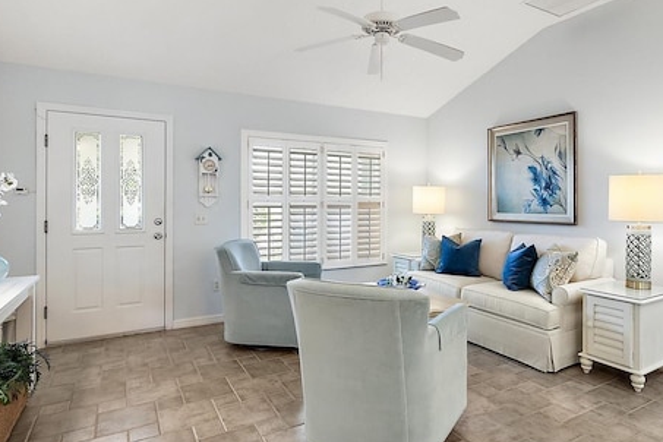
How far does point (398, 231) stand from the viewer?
594cm

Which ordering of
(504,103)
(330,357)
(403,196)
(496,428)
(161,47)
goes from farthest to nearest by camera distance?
(403,196) > (504,103) > (161,47) > (496,428) > (330,357)

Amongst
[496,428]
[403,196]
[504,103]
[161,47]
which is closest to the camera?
[496,428]

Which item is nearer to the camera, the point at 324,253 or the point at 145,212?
the point at 145,212

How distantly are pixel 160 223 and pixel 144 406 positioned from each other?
2023 millimetres

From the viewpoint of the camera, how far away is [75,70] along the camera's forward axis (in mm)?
4268

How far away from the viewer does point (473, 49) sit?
14.6 feet

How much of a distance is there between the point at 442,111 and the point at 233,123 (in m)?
2.72

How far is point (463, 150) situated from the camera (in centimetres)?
544

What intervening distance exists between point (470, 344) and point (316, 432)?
2194mm

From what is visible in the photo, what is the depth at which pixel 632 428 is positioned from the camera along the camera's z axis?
2415 millimetres

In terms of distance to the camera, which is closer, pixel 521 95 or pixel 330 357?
pixel 330 357

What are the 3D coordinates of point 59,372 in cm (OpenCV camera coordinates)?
(-204, 114, 363)

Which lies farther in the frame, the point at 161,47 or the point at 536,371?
the point at 161,47

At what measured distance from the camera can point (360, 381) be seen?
2033mm

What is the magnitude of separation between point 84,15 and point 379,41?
2348 mm

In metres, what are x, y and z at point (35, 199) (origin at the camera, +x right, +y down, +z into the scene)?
(-2.58, -0.20, 4.20)

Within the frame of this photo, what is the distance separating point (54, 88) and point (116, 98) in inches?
18.8

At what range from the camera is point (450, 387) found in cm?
226

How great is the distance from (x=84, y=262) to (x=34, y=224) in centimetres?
51

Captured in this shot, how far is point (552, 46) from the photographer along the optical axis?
13.7 ft

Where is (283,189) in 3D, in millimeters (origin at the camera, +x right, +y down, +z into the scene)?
(-529, -366, 5121)

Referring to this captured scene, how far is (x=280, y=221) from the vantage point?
16.9ft
